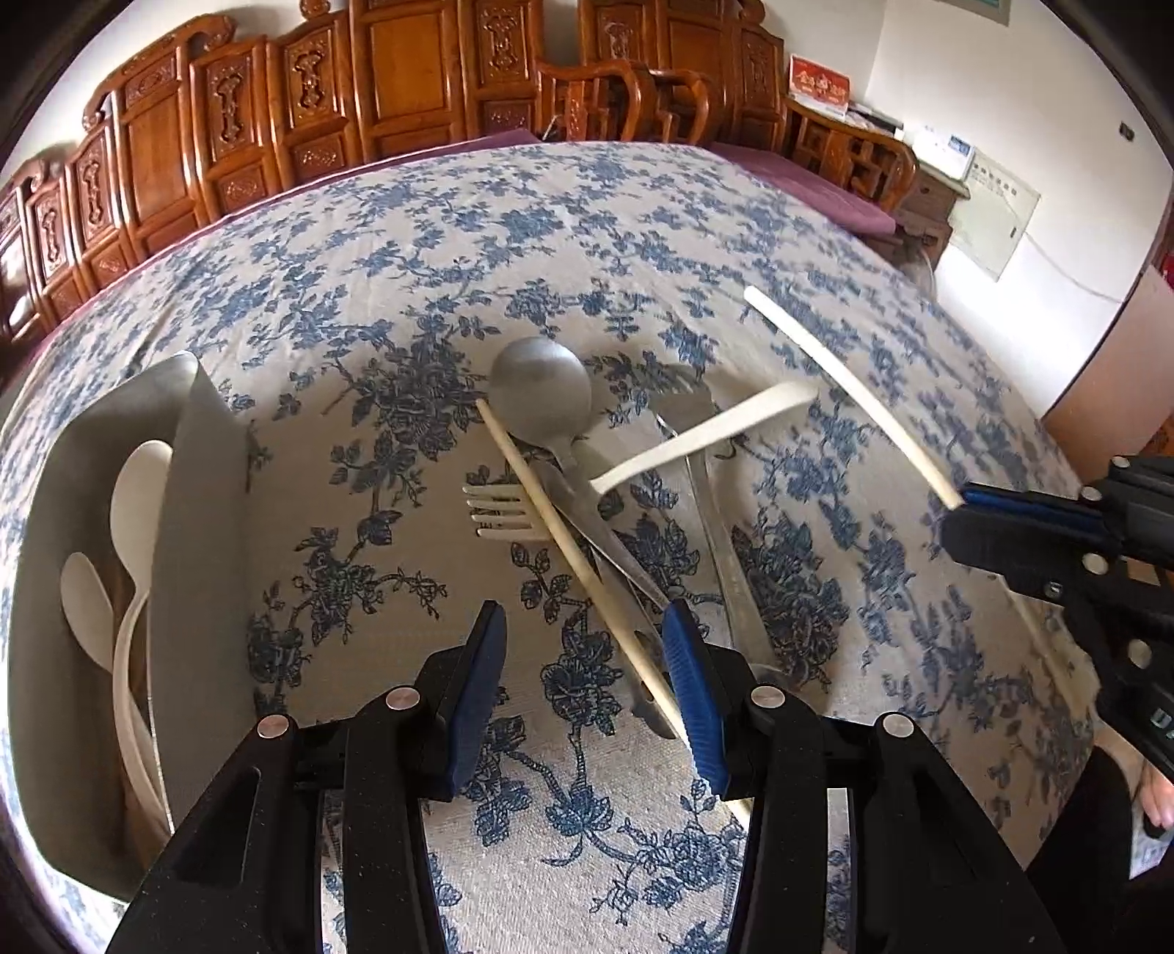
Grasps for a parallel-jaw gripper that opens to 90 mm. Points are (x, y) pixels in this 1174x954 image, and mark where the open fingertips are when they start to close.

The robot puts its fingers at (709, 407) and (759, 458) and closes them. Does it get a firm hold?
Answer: Yes

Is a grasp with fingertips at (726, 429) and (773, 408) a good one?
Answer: No

